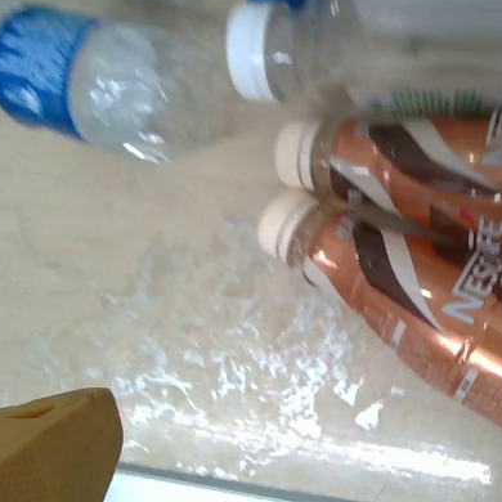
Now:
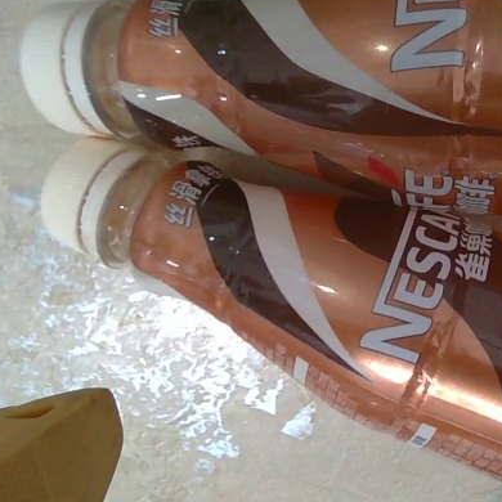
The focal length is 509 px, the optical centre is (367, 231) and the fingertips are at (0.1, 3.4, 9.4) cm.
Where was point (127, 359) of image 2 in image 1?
[260, 344]
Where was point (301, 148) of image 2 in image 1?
[423, 203]
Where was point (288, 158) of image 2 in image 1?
[413, 210]
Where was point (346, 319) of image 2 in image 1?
[434, 296]
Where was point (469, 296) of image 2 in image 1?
out of view
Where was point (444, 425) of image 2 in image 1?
[483, 371]
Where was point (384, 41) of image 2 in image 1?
[478, 151]
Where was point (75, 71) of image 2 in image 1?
[306, 150]
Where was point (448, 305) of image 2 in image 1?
[494, 296]
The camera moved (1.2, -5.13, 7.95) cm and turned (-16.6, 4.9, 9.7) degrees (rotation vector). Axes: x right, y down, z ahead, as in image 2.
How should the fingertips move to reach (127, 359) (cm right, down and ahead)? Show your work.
Match in image 1: (260, 344)
Lens distortion: small
Corrected for the turn = (260, 344) rotated by (16.6, -4.9, -9.7) degrees = (225, 216)
Parallax in y = 216 - 359 = -143 px
Pixels from centre = 216 - 231 = -15 px
Depth = (focal length * move down - pixels from centre * move ahead) / parallax = (509 * (-5.13) - (-15) * 7.95) / (-143) = (-2611.17 - (-119.25)) / (-143) = -2491.92 / (-143) = 17.4 cm
Right of the camera = (x - centre x) * depth / focal length = (127 - 367) * 17.4 / 509 = -8.2 cm
Down from the camera = (y - centre y) * depth / focal length = (359 - 231) * 17.4 / 509 = 4.4 cm
Offset = (right, down, depth) - fingertips = (-8.2, 4.4, 17.4) - (0.1, 3.4, 9.4) = (-8.3, 1.0, 8.0) cm
Between the fingers? no
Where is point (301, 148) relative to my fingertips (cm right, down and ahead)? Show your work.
Match in image 1: (423, 203)
Lens distortion: small
Corrected for the turn = (423, 203) rotated by (16.6, -4.9, -9.7) degrees = (362, 43)
Parallax in y = 43 - 148 = -105 px
Pixels from centre = 43 - 231 = -188 px
Depth = (focal length * move down - pixels from centre * move ahead) / parallax = (509 * (-5.13) - (-188) * 7.95) / (-105) = (-2611.17 - (-1494.6)) / (-105) = -1116.57 / (-105) = 10.6 cm
Right of the camera = (x - centre x) * depth / focal length = (301 - 367) * 10.6 / 509 = -1.4 cm
Down from the camera = (y - centre y) * depth / focal length = (148 - 231) * 10.6 / 509 = -1.7 cm
Offset = (right, down, depth) - fingertips = (-1.4, -1.7, 10.6) - (0.1, 3.4, 9.4) = (-1.5, -5.1, 1.2) cm
Between the fingers? no
